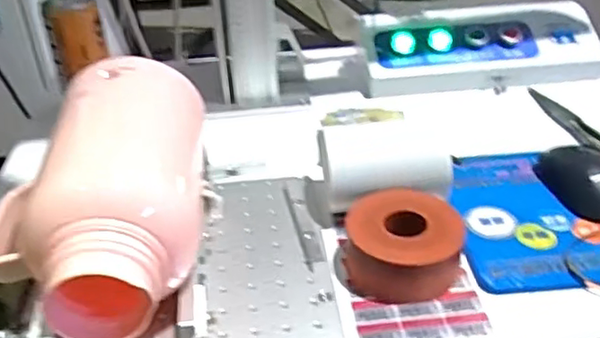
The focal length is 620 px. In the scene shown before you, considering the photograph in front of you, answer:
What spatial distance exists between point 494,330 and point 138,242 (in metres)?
0.277

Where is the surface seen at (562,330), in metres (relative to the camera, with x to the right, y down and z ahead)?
(0.204, 0.125, 0.484)

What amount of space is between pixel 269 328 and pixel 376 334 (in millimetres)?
83

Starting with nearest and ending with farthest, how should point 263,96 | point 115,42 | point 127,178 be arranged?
1. point 127,178
2. point 263,96
3. point 115,42

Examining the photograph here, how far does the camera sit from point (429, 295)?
501mm

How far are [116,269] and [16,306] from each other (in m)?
0.134

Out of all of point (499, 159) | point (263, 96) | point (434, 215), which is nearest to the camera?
point (434, 215)

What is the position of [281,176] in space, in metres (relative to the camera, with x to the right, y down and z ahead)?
(-0.019, 0.008, 0.659)

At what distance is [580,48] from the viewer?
2.701ft

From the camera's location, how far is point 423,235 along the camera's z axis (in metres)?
0.514

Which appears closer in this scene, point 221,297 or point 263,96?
point 221,297

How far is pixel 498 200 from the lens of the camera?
0.614 m

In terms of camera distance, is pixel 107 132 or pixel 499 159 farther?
pixel 499 159

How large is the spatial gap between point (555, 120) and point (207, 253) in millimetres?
449

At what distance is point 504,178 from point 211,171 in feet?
1.008

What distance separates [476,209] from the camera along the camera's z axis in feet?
1.994

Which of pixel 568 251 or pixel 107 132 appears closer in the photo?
pixel 107 132

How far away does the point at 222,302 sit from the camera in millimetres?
504

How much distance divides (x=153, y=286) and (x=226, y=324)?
0.093 metres

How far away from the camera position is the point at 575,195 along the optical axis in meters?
0.603

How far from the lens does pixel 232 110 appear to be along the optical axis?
778 millimetres

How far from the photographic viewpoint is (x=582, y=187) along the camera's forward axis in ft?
1.970

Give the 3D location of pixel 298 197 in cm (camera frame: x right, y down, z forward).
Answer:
(-0.1, 2.8, 62.0)
